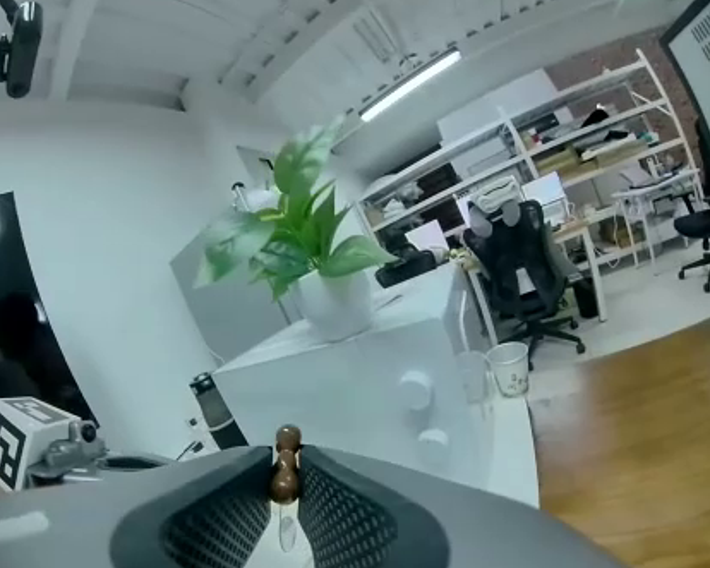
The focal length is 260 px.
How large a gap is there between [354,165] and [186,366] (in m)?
3.983

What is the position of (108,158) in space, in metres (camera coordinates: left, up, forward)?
(1.194, 0.717, 0.913)

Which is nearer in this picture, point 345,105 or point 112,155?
point 112,155

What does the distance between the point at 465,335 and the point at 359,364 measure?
0.141 metres

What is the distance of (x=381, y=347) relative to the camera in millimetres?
281

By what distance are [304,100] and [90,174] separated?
237.8cm

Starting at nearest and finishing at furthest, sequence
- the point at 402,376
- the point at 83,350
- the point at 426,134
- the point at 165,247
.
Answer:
the point at 402,376
the point at 83,350
the point at 165,247
the point at 426,134

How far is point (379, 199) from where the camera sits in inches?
146.47

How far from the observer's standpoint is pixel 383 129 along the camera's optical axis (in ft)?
11.977

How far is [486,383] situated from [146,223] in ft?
4.719

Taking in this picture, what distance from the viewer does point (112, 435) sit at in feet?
1.878

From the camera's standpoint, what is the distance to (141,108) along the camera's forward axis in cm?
119.1

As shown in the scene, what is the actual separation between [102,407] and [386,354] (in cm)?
104.8

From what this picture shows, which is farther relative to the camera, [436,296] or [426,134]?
[426,134]

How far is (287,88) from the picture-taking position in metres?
2.243

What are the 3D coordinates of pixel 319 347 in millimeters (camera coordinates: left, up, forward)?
(43, -80, 319)

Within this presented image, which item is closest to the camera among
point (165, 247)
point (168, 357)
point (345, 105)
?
point (168, 357)

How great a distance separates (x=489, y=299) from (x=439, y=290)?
1872 millimetres

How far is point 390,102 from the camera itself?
8.424ft

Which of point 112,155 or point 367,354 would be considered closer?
point 367,354

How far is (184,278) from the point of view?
1.025 meters

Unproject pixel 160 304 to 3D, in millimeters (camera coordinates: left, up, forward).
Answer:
(859, -68, 943)

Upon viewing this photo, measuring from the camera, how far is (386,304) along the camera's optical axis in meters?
0.382
